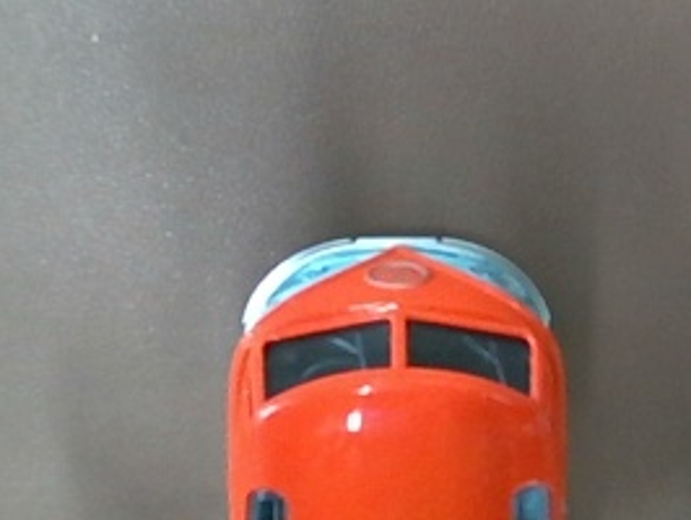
Query: Looking at this photo, what's the depth of the bus near (x=396, y=516)? In millimeters, please. Tell me briefly.
Result: The bus near (x=396, y=516) lies at roughly 127 mm from the camera.
Query: Guess how far the surface at (x=87, y=232) is from the lens. In millimeters, please. Tell me briefly.
Result: Looking through the camera, the surface at (x=87, y=232) is about 164 mm away.
Query: The surface at (x=588, y=471) — depth? In millimeters, please. Tell me briefly.
Result: Measured from the camera, the surface at (x=588, y=471) is 172 mm away.
